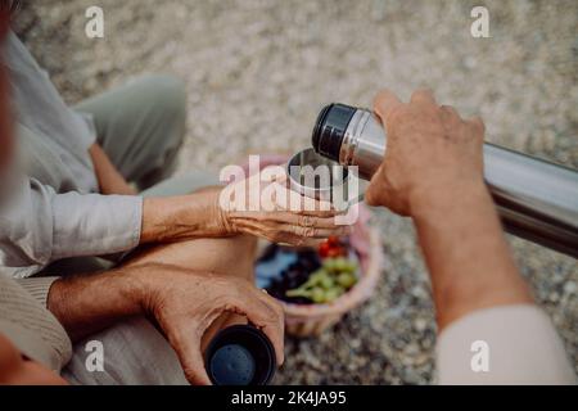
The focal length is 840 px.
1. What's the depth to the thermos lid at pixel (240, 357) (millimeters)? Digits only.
974
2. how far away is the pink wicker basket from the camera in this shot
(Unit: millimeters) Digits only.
1297
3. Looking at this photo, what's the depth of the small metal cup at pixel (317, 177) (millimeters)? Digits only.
970
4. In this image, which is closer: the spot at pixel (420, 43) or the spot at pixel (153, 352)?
spot at pixel (153, 352)
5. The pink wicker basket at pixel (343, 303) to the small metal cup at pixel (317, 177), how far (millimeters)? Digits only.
378
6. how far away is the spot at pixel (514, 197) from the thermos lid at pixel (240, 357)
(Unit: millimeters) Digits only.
366
